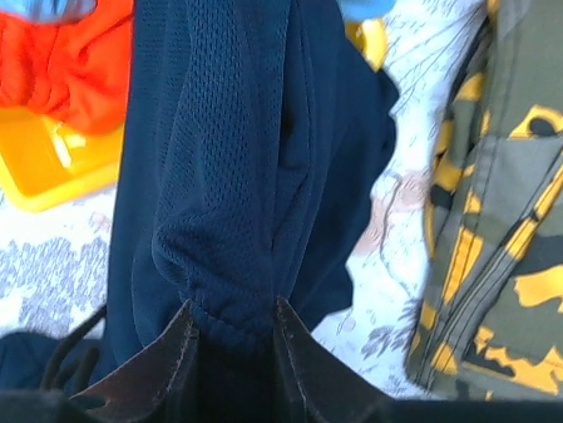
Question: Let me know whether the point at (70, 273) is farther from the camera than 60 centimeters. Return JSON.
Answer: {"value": false}

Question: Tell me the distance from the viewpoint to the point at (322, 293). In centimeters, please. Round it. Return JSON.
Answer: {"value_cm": 35}

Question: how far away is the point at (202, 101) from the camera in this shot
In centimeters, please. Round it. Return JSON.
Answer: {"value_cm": 12}

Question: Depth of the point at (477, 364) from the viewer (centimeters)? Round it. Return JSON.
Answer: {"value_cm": 33}

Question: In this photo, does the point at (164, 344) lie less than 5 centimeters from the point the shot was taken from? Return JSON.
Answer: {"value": false}

